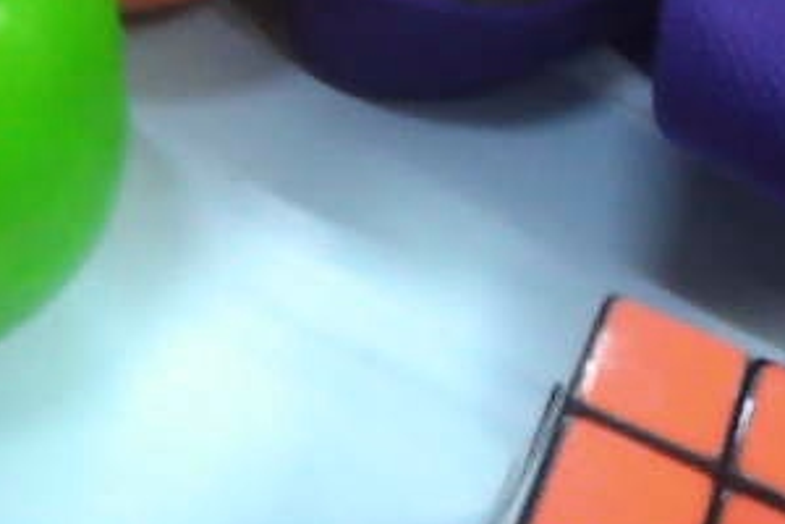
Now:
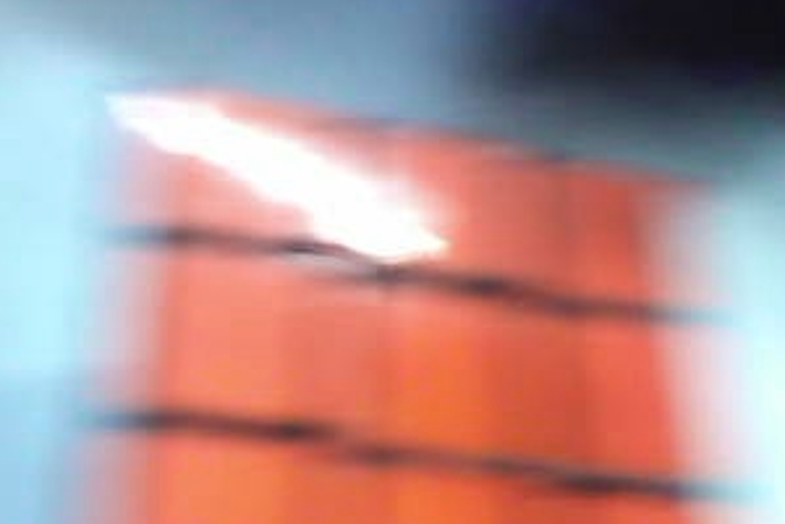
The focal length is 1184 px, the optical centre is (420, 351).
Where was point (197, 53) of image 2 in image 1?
[422, 226]
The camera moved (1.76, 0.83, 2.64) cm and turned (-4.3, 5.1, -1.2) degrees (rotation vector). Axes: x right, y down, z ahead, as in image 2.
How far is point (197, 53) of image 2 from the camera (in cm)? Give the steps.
Same point in image 1: (422, 226)
Lens distortion: small
Without the rotation = (422, 226) rotated by (4.3, -5.1, 1.2) degrees = (319, 134)
Shift in x = 319 − 197 = 122 px
Pixels from centre = 319 − 420 = -101 px
Depth = (focal length × move right − pixels from centre × move ahead) ÷ shift = (1184 × 1.76 − (-101) × 2.64) ÷ 122 = (2083.84 − (-266.64)) ÷ 122 = 2350.48 ÷ 122 = 19.3 cm
